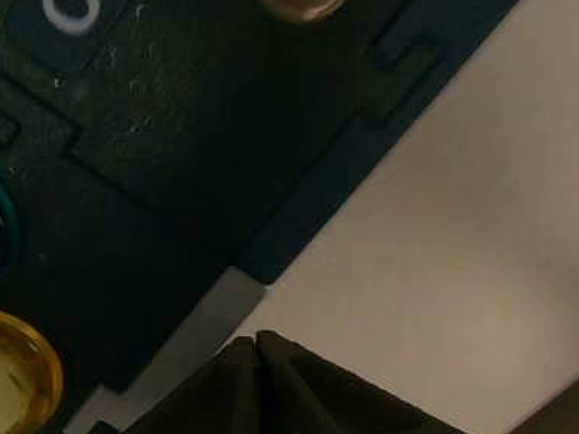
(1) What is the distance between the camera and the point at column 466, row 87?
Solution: 21.0 cm
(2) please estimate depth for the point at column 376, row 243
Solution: 22.7 cm
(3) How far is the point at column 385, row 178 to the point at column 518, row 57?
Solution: 5.2 cm
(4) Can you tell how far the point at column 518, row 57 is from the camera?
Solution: 20.9 cm
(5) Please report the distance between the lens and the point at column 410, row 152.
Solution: 21.6 cm
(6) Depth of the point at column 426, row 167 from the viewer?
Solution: 21.8 cm
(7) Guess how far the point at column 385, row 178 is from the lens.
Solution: 21.8 cm
